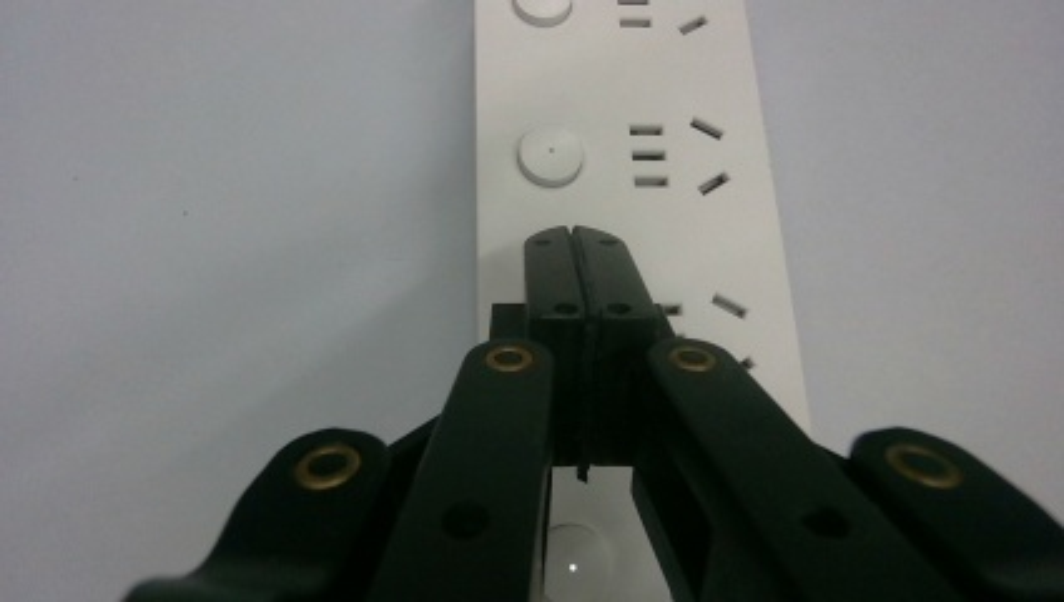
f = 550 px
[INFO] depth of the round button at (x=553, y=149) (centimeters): 13
